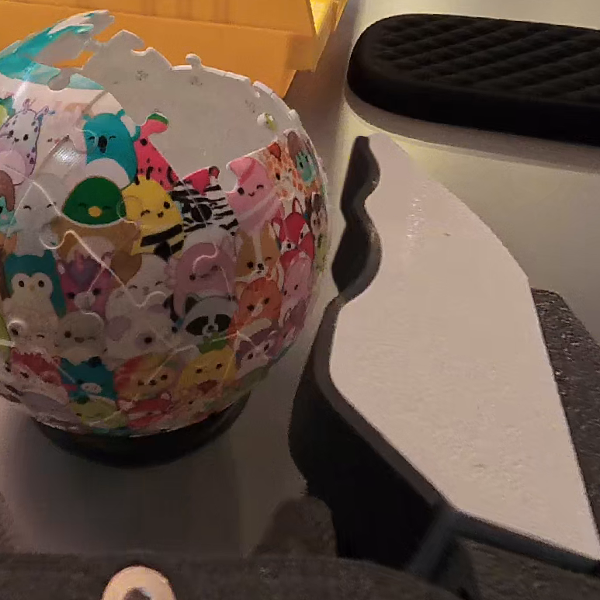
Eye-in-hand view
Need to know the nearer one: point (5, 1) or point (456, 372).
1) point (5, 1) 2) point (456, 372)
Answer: 2) point (456, 372)
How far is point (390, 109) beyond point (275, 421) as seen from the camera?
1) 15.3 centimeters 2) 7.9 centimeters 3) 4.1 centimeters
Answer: 1) 15.3 centimeters
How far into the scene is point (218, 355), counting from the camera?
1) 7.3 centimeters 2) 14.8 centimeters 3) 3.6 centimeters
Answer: 2) 14.8 centimeters
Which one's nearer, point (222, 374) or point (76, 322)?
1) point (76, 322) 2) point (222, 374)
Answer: 1) point (76, 322)
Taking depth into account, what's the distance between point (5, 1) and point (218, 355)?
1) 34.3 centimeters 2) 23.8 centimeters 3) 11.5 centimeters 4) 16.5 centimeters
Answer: 1) 34.3 centimeters
